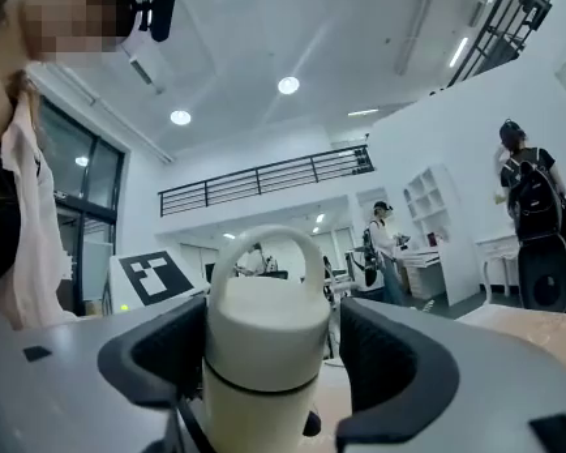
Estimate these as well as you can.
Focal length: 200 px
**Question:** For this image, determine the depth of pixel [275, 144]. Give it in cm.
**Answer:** I'd say 532 centimetres.

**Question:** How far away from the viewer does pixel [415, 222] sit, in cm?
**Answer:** The camera is 323 centimetres from pixel [415, 222].

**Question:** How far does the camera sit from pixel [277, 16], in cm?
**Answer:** Approximately 290 centimetres.

